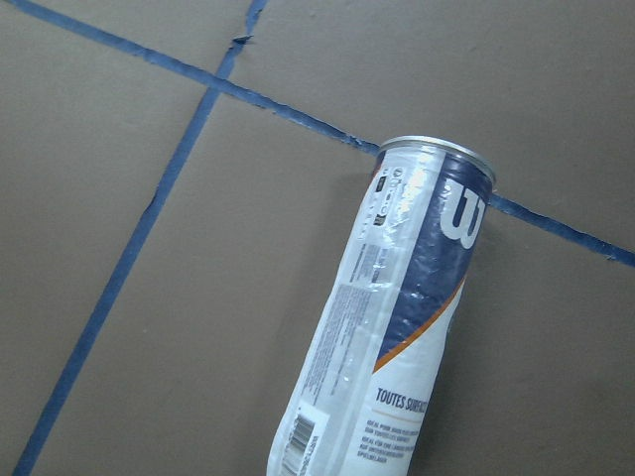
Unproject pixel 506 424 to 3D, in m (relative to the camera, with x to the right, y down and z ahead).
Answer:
(0.126, 0.123, 0.307)

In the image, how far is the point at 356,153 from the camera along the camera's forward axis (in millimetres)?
335

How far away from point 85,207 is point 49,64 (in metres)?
0.113

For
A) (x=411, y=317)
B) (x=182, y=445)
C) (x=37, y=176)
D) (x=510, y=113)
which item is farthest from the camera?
(x=510, y=113)

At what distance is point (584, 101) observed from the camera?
34.9cm

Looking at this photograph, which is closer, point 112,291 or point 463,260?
point 463,260

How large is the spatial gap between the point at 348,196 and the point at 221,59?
14.0 centimetres

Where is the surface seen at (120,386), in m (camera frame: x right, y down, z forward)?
(-0.129, 0.095, 0.301)

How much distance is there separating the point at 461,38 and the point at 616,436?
305mm

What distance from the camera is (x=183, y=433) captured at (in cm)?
29.8

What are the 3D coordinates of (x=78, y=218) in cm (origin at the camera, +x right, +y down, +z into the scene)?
(-16.5, -1.5, 31.9)

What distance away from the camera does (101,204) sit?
0.321 m

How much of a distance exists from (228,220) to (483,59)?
0.228 m

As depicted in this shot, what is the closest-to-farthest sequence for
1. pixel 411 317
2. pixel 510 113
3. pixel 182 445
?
pixel 411 317
pixel 182 445
pixel 510 113

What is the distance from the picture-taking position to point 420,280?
248 millimetres

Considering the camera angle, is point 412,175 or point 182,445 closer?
point 412,175

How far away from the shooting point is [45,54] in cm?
33.8

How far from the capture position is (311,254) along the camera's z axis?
0.321 metres

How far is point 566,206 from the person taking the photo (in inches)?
13.18

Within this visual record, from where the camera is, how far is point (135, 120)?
1.089ft

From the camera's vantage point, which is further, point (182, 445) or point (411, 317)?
point (182, 445)

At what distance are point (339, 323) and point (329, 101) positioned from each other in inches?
6.73

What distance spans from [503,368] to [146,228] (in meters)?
0.263
